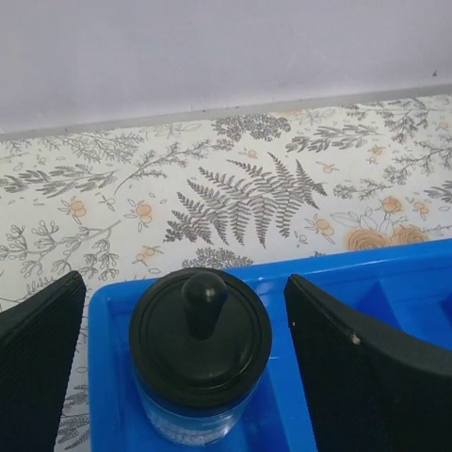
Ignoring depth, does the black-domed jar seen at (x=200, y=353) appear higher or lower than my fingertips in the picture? lower
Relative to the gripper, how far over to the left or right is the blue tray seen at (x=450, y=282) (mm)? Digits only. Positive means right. +178
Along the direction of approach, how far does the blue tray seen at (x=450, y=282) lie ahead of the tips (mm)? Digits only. 67
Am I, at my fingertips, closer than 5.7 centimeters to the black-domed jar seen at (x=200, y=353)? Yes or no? yes
